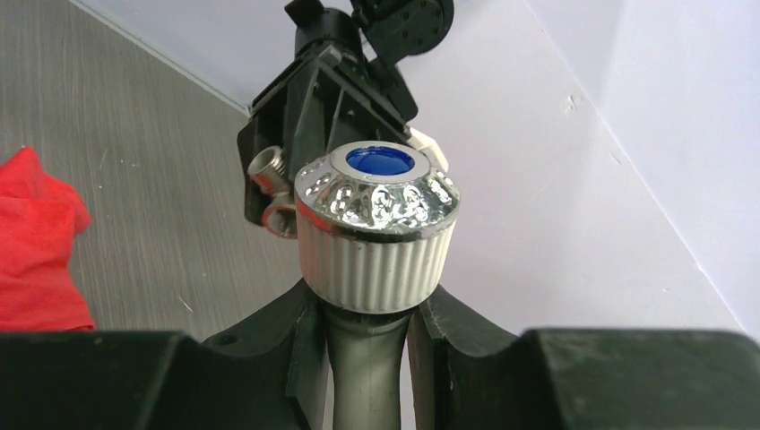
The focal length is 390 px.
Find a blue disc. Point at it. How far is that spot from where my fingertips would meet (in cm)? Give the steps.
Where the fingertips would meet: at (367, 267), depth ≈ 14.9 cm
Blue disc: at (375, 160), depth ≈ 9.3 cm
Forward = object depth - fingertip depth = 9.3 - 14.9 = -5.6 cm
Right of the fingertips ≈ 0.3 cm
Down from the fingertips ≈ -3.2 cm
Straight-line distance = √(forward² + right² + down²) = √((-5.6)² + 0.3² + (-3.2)²) = 6.5 cm
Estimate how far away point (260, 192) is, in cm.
20.0
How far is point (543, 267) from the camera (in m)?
0.64
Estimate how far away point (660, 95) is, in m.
0.62
